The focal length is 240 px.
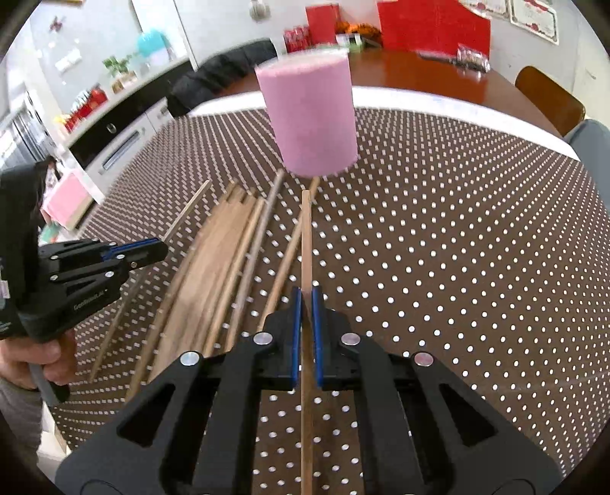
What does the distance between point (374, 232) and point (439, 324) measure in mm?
84

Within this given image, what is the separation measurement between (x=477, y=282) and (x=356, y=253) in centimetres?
9.5

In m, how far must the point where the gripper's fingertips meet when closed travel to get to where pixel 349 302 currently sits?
0.034

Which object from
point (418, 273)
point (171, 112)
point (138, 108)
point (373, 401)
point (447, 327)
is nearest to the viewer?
point (373, 401)

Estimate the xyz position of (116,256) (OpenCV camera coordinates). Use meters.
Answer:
(-0.161, 0.018, 0.152)

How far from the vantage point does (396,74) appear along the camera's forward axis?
1.337 feet

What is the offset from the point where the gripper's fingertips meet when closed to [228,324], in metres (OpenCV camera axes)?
(-0.056, 0.027, 0.023)

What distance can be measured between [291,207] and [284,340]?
0.473ft

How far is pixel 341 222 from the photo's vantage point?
7.37 inches

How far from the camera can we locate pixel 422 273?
5.80 inches

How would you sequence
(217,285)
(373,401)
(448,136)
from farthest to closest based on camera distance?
(448,136) > (217,285) > (373,401)

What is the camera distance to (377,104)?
303 mm

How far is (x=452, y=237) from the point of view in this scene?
0.159m

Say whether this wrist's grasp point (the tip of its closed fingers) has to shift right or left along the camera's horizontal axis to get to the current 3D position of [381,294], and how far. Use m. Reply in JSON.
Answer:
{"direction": "right", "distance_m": 0.048}

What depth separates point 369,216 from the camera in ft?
0.608

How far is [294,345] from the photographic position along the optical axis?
7.4 cm

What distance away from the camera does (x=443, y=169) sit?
0.201 m

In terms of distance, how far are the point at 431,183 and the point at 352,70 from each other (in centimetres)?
43.4

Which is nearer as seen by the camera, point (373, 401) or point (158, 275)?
point (373, 401)

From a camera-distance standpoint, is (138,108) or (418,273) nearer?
(418,273)

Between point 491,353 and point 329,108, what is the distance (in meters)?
0.216

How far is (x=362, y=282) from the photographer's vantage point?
153 millimetres

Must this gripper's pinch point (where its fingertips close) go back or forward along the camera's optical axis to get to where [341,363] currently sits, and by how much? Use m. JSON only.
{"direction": "back", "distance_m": 0.062}

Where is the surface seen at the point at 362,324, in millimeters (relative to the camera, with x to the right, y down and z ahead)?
(35, 55, 136)

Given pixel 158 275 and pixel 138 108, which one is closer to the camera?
pixel 158 275

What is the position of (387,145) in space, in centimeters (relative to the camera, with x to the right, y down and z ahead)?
(9.0, -9.9, 23.6)
